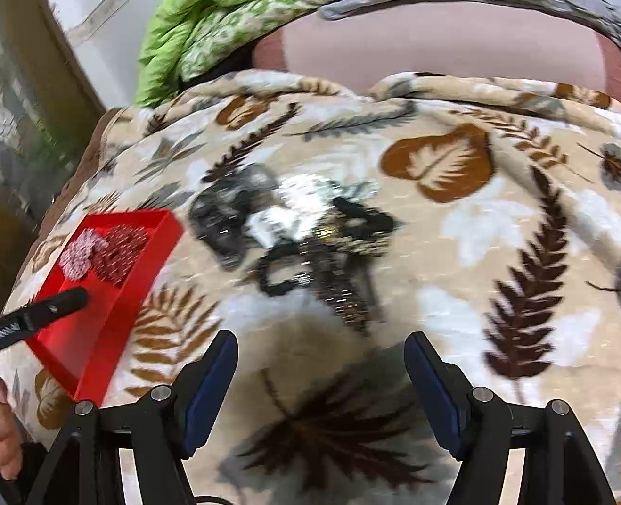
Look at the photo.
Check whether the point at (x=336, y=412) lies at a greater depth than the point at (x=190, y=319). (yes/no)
No
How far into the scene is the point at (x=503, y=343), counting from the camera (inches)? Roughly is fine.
6
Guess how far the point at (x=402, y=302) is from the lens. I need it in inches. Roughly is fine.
8
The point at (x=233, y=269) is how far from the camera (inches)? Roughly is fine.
10
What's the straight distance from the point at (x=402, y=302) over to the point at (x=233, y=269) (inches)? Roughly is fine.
6
